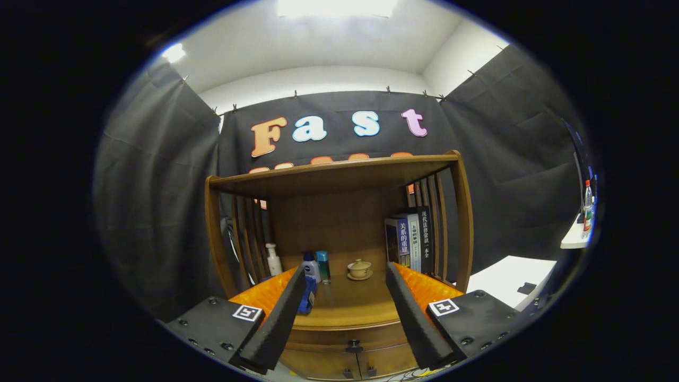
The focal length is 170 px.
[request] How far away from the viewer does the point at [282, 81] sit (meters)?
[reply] 1.268 m
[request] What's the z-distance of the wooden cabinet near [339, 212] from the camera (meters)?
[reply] 0.667 m
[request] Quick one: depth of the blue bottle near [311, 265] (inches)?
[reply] 22.0 in
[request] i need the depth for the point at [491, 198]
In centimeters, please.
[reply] 90.1 cm
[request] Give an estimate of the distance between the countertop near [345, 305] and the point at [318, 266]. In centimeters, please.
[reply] 20.5 cm
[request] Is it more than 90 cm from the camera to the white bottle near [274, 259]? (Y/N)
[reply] N
